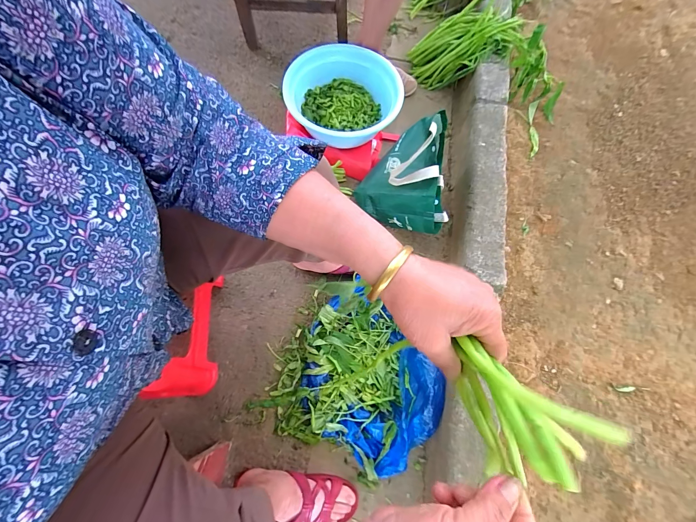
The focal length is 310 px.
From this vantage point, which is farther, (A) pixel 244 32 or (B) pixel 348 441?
(A) pixel 244 32

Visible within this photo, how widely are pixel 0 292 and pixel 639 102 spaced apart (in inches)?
58.68

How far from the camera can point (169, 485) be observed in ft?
0.99

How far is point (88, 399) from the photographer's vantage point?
18.7 centimetres

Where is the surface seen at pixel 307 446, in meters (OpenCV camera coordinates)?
(-0.087, 0.399, 0.661)

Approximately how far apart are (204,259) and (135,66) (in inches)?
8.52

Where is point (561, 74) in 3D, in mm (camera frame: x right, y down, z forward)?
(713, -621, 1025)

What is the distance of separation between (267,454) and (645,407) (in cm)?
84.0

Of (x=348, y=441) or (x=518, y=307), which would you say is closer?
(x=348, y=441)

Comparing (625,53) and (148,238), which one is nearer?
(148,238)

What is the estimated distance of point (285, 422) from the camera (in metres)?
0.66

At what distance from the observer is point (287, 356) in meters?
0.71

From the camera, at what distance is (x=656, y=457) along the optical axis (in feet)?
2.12

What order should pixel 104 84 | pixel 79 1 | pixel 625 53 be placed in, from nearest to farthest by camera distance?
pixel 79 1 → pixel 104 84 → pixel 625 53

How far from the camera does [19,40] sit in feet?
0.48

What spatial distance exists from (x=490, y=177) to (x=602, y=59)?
0.78 m

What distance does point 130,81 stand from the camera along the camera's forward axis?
196 millimetres

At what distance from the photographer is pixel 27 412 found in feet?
0.51

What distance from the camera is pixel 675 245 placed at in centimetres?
83.7

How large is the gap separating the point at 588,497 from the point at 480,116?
0.88 m

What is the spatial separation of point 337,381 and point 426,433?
20.7cm

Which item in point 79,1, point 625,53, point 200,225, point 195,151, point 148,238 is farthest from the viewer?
point 625,53

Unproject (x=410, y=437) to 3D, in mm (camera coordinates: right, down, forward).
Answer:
(129, 363, 633)
